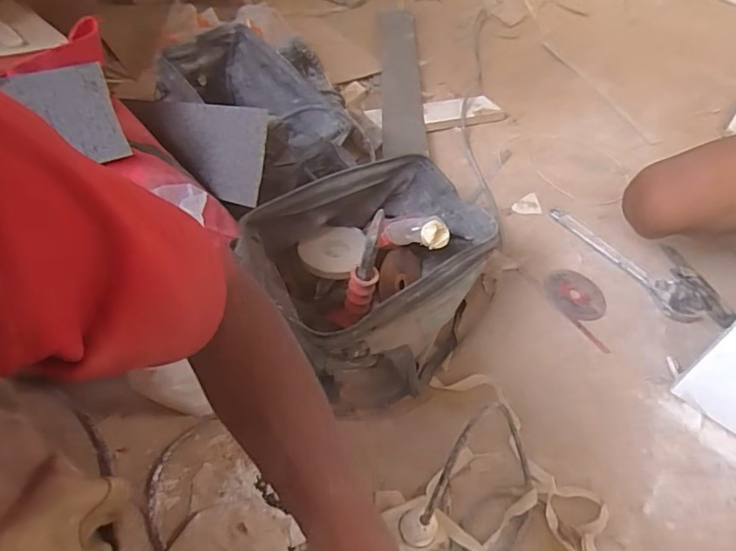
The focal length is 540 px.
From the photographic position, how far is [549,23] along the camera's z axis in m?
1.581

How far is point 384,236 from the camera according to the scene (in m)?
0.692

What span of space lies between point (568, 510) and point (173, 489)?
0.436 m

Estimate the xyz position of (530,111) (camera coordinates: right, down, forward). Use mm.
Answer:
(360, -364, 1207)

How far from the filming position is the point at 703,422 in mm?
721

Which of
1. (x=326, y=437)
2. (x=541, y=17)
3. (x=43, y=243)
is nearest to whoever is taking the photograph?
(x=43, y=243)

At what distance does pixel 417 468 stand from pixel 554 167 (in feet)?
2.279

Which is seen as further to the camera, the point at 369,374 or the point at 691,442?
the point at 691,442

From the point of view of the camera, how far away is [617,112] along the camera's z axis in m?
1.246

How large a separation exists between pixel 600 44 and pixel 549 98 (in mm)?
384

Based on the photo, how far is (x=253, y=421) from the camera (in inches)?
14.19

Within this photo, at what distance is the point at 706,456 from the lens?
693 mm

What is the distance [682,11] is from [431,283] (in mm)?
1615

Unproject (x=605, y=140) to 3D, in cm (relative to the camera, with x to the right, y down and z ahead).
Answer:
(50.1, -28.4, 115.0)

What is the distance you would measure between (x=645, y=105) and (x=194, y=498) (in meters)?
1.264

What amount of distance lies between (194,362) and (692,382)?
61.2cm

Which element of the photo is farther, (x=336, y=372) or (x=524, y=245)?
(x=524, y=245)

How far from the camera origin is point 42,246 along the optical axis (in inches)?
8.28

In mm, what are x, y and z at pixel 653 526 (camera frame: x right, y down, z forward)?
(326, 286, 622)

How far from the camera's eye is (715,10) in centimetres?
173.7

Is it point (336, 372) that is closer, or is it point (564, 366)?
point (336, 372)

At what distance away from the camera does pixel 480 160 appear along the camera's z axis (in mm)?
1049

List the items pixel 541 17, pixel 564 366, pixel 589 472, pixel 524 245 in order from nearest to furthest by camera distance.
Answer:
pixel 589 472, pixel 564 366, pixel 524 245, pixel 541 17
